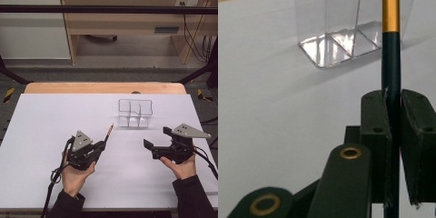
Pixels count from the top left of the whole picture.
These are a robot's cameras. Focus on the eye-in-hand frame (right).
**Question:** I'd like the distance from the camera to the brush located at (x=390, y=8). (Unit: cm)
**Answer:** Approx. 9 centimeters

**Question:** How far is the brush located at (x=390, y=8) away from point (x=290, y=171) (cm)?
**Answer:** Approx. 15 centimeters

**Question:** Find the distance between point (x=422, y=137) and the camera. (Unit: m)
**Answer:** Approx. 0.06 meters

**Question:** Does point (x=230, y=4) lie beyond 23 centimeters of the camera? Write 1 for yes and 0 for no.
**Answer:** 1

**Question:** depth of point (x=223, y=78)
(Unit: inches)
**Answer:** Approx. 11 inches

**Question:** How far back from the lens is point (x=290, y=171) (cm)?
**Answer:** Approx. 21 centimeters

